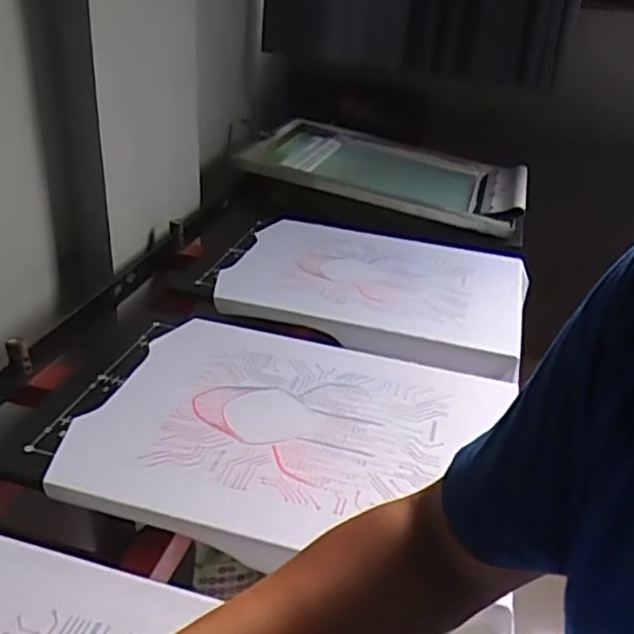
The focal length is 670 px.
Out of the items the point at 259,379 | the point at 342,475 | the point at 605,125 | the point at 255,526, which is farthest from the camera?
the point at 605,125

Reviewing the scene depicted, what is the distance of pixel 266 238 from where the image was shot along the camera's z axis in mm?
1432

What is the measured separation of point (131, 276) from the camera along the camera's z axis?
1177 millimetres

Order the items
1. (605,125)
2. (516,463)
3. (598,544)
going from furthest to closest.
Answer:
(605,125) → (516,463) → (598,544)

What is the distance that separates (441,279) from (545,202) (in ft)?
1.505

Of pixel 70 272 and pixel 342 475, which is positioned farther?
pixel 70 272

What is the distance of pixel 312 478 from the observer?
80.1 centimetres

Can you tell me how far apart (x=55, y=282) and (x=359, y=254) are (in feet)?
2.006

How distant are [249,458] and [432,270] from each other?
0.690 metres

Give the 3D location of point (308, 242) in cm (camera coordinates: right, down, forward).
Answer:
(-1.8, -16.4, 147.6)

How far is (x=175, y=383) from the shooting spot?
933 millimetres

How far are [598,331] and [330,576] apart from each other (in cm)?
21.6

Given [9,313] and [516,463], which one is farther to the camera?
[9,313]

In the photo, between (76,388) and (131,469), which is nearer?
(131,469)

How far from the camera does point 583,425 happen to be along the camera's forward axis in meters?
0.331

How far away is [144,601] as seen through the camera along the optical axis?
2.059 feet

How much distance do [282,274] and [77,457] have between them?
609 millimetres

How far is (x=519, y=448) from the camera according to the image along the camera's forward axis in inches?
14.82

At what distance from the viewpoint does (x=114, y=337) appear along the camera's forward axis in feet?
3.433

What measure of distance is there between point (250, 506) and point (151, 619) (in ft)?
0.543

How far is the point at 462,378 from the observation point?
102.6 centimetres

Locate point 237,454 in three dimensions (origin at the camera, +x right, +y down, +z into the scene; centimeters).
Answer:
(-9.7, 16.8, 82.2)

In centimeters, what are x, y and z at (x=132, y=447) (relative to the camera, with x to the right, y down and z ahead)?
(-22.2, 15.7, 81.0)
